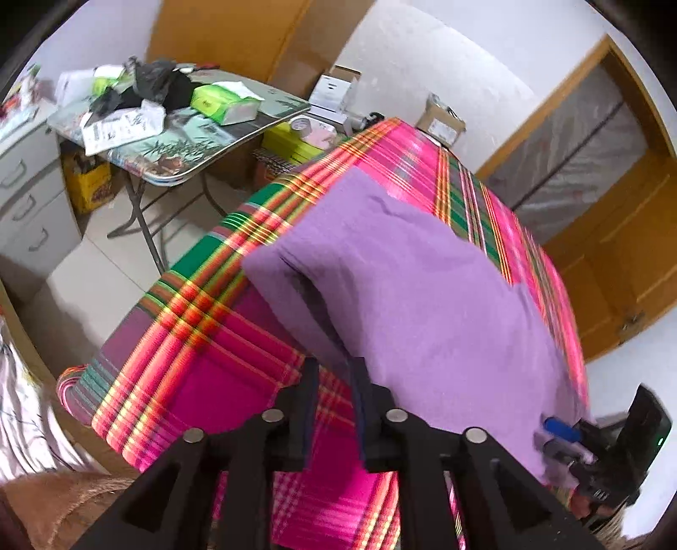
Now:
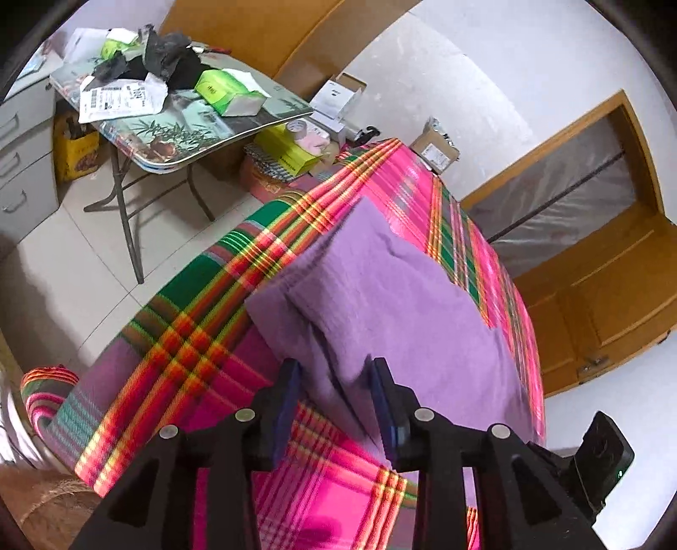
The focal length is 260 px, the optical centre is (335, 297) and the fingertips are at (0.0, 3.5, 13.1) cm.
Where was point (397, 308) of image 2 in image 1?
[396, 261]
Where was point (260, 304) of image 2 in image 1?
[253, 263]
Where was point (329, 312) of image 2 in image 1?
[322, 267]
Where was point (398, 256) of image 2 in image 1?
[394, 214]
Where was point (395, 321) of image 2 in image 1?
[395, 274]
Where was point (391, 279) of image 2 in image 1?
[385, 232]
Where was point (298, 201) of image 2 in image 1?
[292, 181]
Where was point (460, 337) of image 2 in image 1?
[478, 294]
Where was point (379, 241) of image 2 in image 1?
[372, 203]
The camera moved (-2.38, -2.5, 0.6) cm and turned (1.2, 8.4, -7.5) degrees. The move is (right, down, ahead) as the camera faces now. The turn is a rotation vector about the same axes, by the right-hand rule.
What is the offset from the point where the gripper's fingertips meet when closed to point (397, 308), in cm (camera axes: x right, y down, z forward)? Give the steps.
Same point in image 1: (396, 261)
Lens distortion: small
Corrected for the turn = (396, 261) rotated by (-1.2, -8.4, 7.5) degrees = (361, 273)
Shift in x = 361 - 397 = -36 px
Pixels from centre = 361 - 335 = 26 px
Depth = (focal length * move right - pixels from centre * move ahead) / shift = (260 * (-2.38) - 26 * 0.6) / (-36) = (-618.8 - 15.6) / (-36) = -634.4 / (-36) = 17.6 cm
Right of the camera = (x - centre x) * depth / focal length = (397 - 335) * 17.6 / 260 = 4.2 cm
Down from the camera = (y - centre y) * depth / focal length = (308 - 297) * 17.6 / 260 = 0.7 cm
Offset = (right, down, depth) - fingertips = (4.2, 0.7, 17.6) - (0.0, 3.5, 13.1) = (4.2, -2.8, 4.5) cm
If I closed now, would that point be between the fingertips? no
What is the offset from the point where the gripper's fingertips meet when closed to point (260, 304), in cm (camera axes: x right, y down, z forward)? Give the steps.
Same point in image 1: (253, 263)
Lens distortion: small
Corrected for the turn = (253, 263) rotated by (-1.2, -8.4, 7.5) degrees = (214, 253)
Shift in y = 253 - 304 = -51 px
Pixels from centre = 253 - 297 = -44 px
Depth = (focal length * move down - pixels from centre * move ahead) / shift = (260 * (-2.5) - (-44) * 0.6) / (-51) = (-650 - (-26.4)) / (-51) = -623.6 / (-51) = 12.2 cm
Right of the camera = (x - centre x) * depth / focal length = (260 - 335) * 12.2 / 260 = -3.5 cm
Down from the camera = (y - centre y) * depth / focal length = (304 - 297) * 12.2 / 260 = 0.3 cm
Offset = (right, down, depth) - fingertips = (-3.5, 0.3, 12.2) - (0.0, 3.5, 13.1) = (-3.5, -3.2, -0.9) cm
If I closed now, would that point be between the fingertips? no
